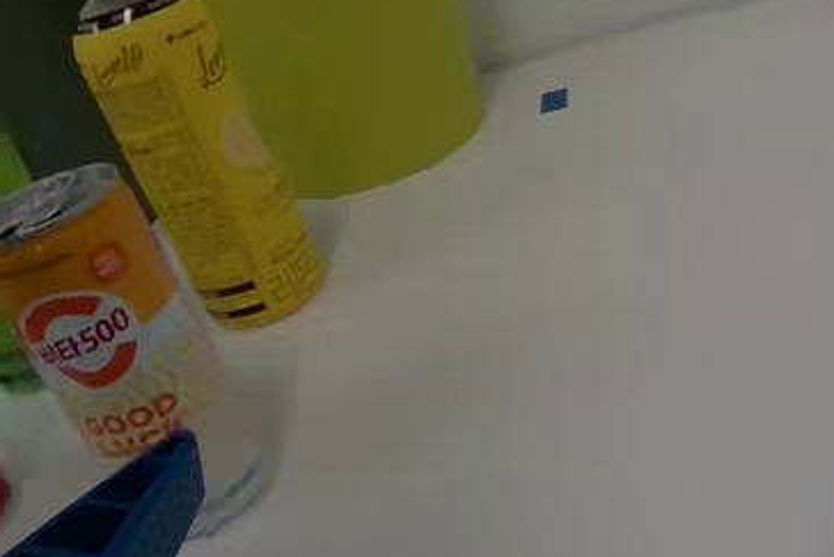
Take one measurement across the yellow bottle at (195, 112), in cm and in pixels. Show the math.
True size ≈ 5.8 cm
Endpoints: (123, 145), (239, 92)
Size in the image = √((239 − 123)² + (145 − 92)²) = 128 px
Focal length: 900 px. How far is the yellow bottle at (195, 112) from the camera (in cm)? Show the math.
Depth = focal length × true size ÷ size in the image = 900 × 5.8 ÷ 128 = 40.8 cm
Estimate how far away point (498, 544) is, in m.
0.291
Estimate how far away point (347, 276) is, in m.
0.485
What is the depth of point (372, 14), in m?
0.540
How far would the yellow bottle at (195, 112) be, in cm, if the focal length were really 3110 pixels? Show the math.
Depth = focal length × true size ÷ size in the image = 3110 × 5.8 ÷ 128 = 140.9 cm
